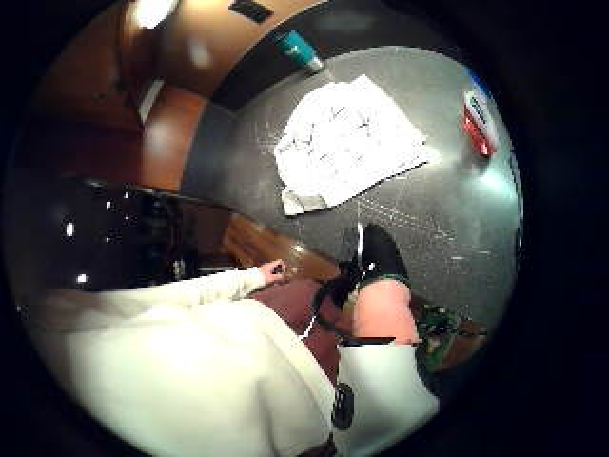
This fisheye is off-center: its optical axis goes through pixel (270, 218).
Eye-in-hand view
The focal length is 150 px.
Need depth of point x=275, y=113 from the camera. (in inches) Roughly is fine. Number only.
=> 19
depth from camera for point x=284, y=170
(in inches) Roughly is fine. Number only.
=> 15
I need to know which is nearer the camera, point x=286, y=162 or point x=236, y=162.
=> point x=286, y=162
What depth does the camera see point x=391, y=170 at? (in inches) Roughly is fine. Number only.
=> 8
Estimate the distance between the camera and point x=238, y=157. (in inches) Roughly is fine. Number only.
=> 24
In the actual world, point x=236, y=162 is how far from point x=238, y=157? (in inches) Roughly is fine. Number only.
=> 1
